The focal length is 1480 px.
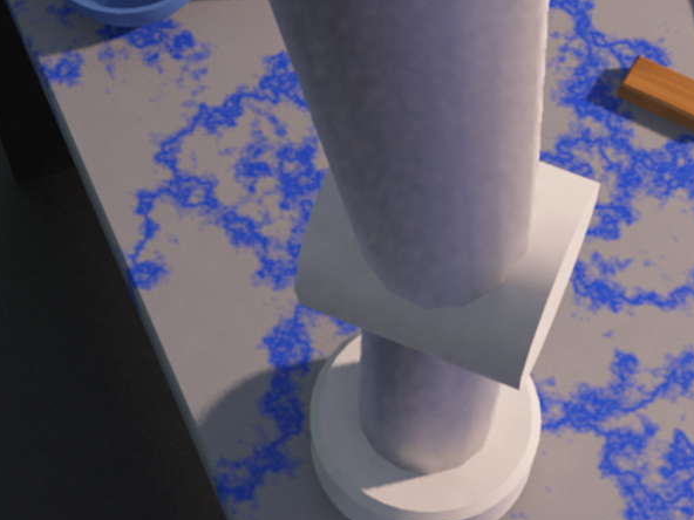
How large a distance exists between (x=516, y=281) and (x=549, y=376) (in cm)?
21.9

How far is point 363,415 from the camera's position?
0.609 meters

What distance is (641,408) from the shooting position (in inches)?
26.35

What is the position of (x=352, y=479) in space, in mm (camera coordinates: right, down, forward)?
(2, 91, 614)

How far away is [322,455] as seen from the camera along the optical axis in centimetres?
62.2

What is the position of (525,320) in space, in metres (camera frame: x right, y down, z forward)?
(0.057, 0.019, 0.468)

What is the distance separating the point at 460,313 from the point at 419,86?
19.4 cm

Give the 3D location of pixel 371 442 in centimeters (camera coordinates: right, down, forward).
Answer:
(1.0, 7.6, 61.8)

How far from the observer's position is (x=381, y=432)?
598mm

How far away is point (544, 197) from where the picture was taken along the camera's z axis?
0.475 metres

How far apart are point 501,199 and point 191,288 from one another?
0.338 m

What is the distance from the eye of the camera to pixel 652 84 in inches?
29.32

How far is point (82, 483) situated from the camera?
146.1 cm

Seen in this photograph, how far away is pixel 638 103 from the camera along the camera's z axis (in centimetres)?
75.0

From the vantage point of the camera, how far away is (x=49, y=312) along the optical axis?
5.102 ft
